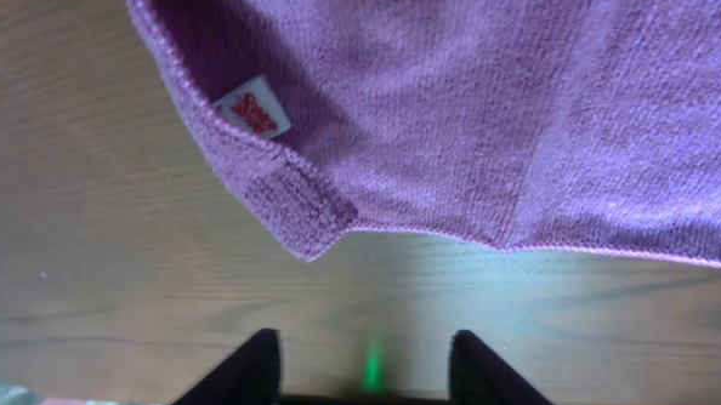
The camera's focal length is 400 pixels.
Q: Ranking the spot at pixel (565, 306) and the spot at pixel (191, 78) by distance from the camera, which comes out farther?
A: the spot at pixel (565, 306)
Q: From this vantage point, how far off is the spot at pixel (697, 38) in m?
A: about 0.100 m
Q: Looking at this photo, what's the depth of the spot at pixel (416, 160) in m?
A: about 0.140 m
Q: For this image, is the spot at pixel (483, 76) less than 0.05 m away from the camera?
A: no
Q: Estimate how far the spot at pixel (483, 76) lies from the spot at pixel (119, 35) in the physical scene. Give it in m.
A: about 0.112 m
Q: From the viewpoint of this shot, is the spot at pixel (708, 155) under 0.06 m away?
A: no
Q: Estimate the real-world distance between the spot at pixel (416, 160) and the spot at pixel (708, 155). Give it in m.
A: about 0.091 m
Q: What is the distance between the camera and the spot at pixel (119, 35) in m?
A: about 0.123 m
